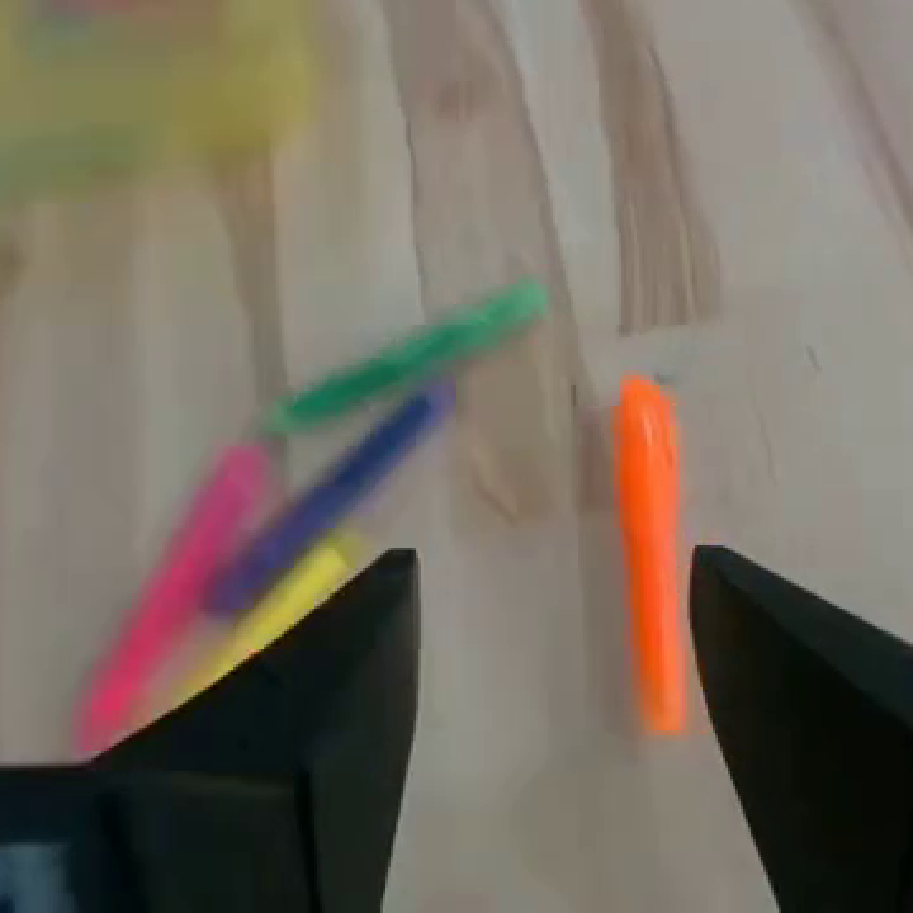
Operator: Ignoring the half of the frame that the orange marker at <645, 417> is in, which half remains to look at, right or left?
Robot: left
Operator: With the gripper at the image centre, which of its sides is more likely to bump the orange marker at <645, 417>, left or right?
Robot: right
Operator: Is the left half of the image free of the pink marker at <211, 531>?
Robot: no
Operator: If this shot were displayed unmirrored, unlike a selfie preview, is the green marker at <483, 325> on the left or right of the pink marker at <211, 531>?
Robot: right
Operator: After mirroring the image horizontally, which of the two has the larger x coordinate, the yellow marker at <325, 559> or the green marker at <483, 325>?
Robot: the yellow marker
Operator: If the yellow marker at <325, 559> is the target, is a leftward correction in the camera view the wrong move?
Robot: no
